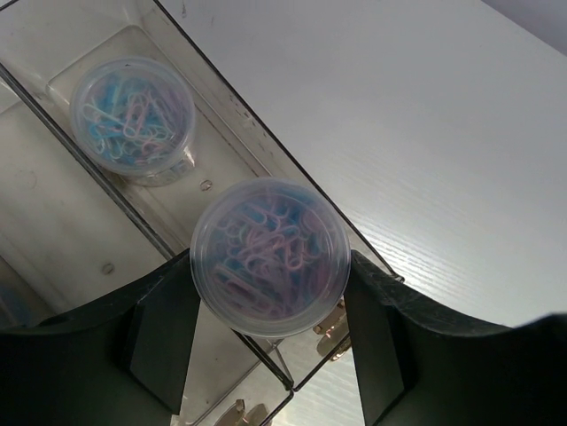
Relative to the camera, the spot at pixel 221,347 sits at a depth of 22 centimeters.
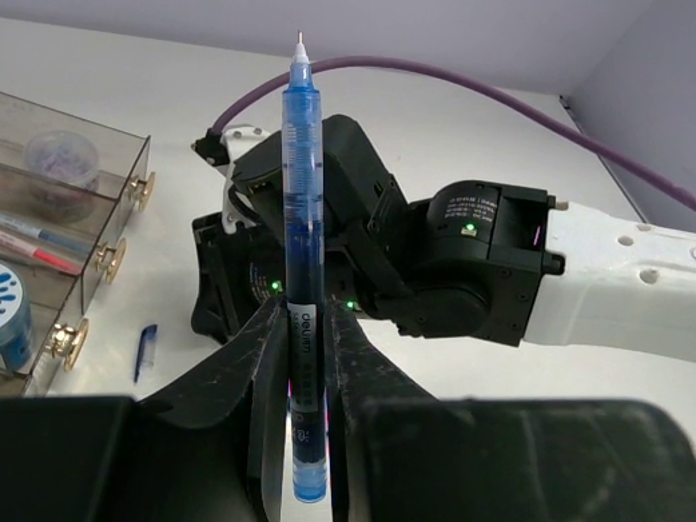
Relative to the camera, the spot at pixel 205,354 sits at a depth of 44 centimeters.
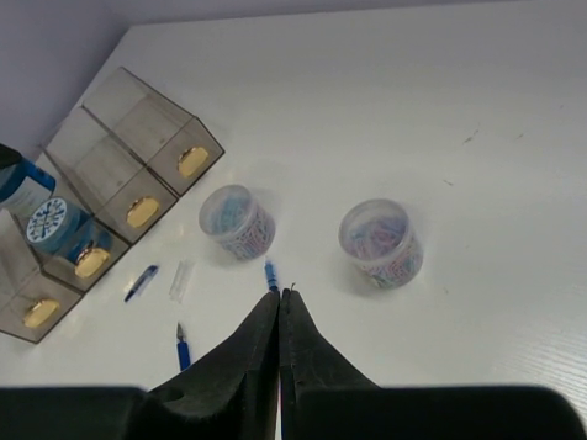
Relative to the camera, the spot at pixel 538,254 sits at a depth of 38 centimeters.
